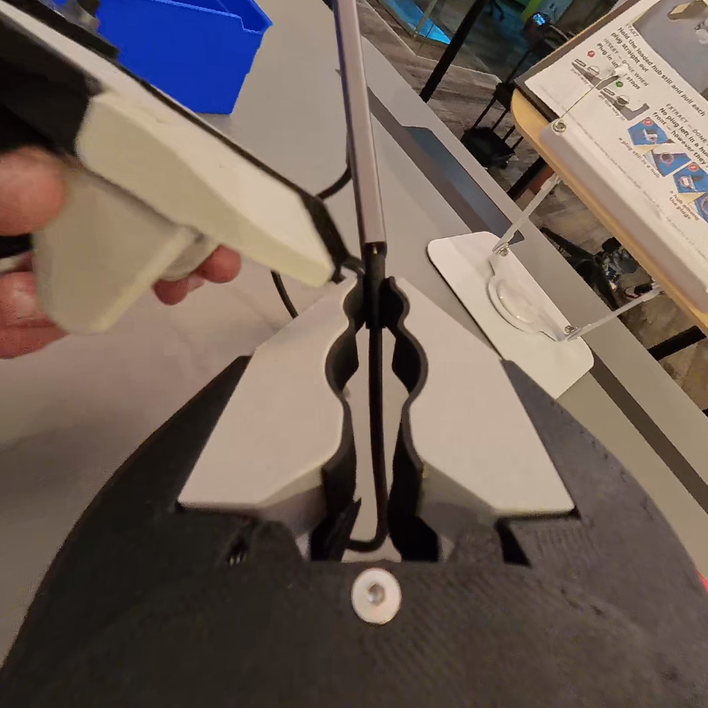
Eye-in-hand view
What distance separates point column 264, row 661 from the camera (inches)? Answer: 1.9
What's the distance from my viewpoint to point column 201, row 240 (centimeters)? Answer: 14.8
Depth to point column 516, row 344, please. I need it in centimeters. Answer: 44.2
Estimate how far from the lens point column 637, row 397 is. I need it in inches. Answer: 20.0
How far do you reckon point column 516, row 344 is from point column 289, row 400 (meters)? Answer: 0.408
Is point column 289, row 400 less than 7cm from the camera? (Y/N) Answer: N
